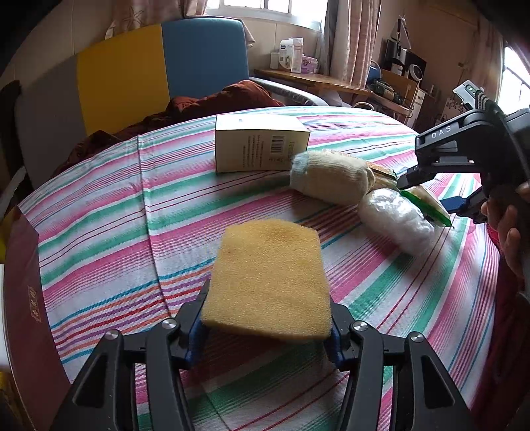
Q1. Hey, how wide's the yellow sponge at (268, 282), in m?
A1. ~0.055 metres

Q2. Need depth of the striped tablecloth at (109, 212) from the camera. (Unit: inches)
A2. ~6.2 inches

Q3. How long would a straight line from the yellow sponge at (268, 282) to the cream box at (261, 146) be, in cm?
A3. ~15.2 centimetres

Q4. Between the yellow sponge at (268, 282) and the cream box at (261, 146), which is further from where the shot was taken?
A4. The cream box

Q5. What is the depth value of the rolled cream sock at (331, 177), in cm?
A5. ~15.7 centimetres

